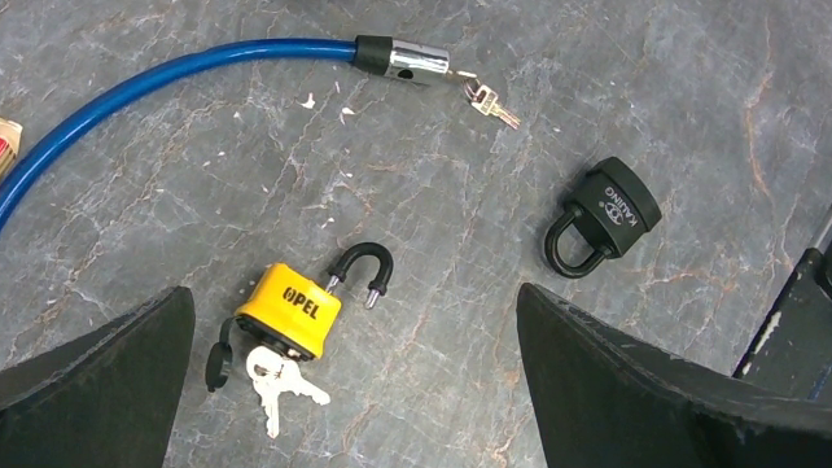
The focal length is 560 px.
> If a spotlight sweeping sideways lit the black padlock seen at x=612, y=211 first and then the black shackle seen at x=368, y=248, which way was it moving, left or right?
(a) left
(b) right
a
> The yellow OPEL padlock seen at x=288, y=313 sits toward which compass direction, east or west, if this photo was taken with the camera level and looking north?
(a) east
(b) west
b
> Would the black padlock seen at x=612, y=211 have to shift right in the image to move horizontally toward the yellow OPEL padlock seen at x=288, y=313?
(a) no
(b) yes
a
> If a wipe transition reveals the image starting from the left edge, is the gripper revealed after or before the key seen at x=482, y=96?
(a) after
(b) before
b
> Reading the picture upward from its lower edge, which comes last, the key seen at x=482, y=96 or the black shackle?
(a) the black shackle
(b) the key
b
